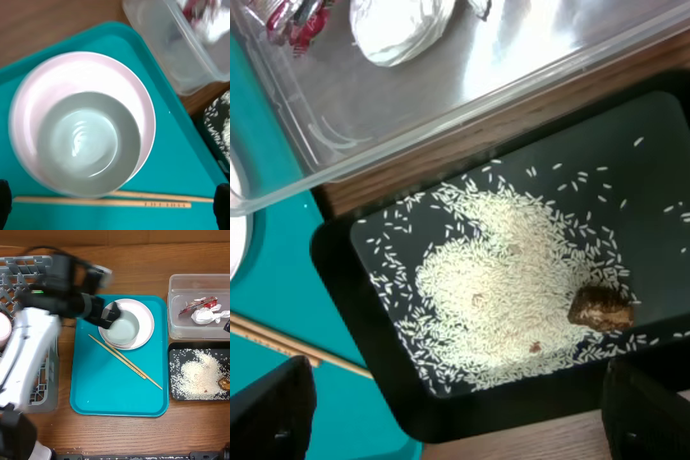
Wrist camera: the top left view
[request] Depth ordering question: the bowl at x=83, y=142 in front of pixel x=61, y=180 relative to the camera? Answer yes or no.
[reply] no
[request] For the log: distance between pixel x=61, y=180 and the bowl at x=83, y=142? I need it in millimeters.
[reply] 59 millimeters
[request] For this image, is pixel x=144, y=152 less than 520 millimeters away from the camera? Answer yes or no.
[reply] yes
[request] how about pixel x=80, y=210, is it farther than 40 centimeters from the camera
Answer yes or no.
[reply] no
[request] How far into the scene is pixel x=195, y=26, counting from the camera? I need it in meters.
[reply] 0.339 meters
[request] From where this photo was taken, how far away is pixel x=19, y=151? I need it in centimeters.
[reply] 24.8 centimeters
